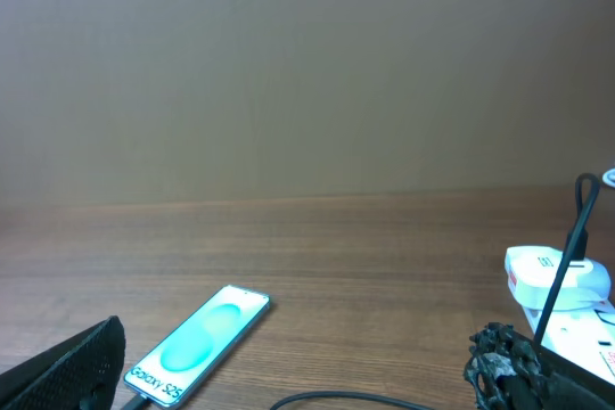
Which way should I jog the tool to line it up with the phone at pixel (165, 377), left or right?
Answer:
left
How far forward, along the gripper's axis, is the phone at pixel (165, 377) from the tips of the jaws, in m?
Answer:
0.153 m
